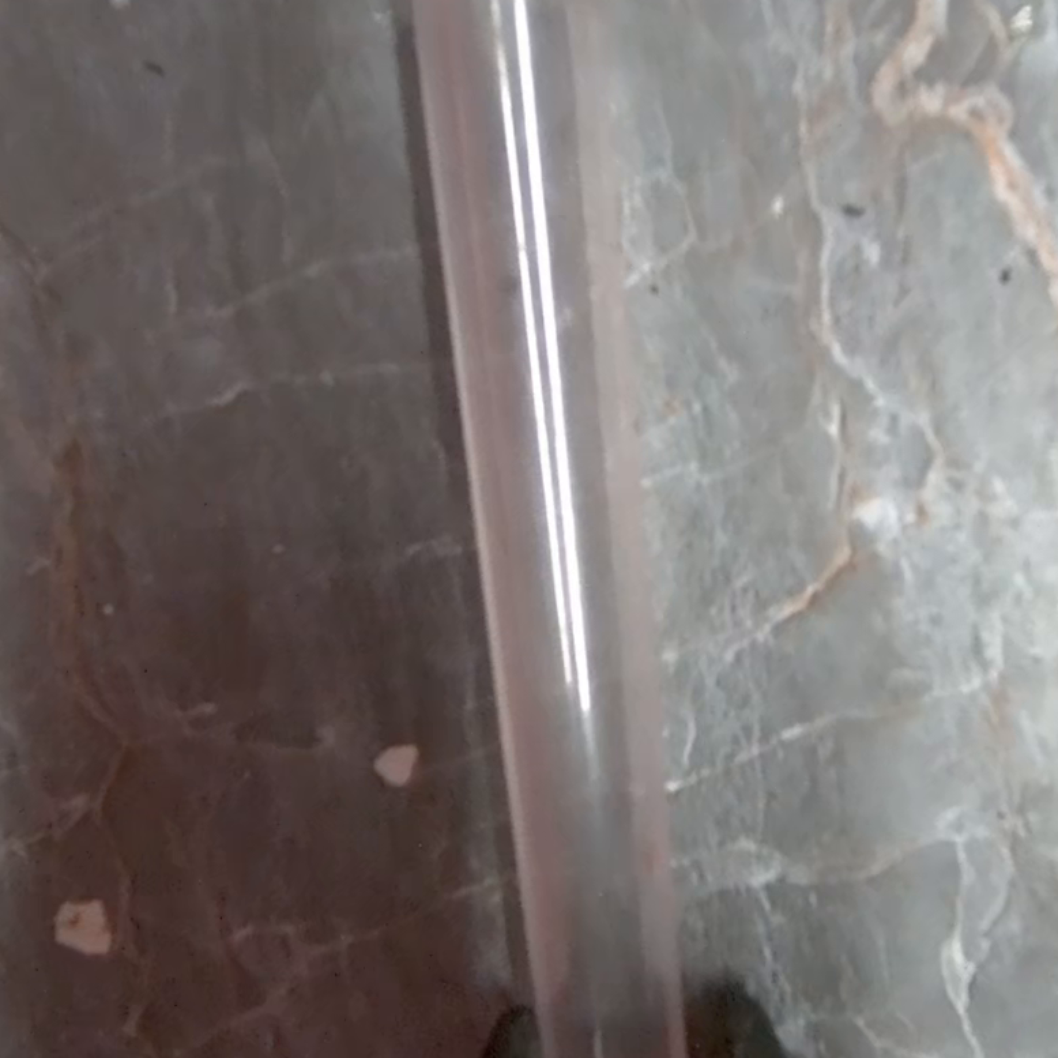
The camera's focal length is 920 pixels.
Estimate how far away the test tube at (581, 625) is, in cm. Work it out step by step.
Real size ≈ 1.6 cm
Edges: (490, 635), (652, 618)
Size in pixels = √((652 − 490)² + (635 − 618)²) = 163 px
Distance = focal length × real size / size in pixels = 920 × 1.6 / 163 = 9.0 cm
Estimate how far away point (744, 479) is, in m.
0.087
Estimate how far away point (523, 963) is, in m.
0.099
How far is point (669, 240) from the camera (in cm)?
8.4
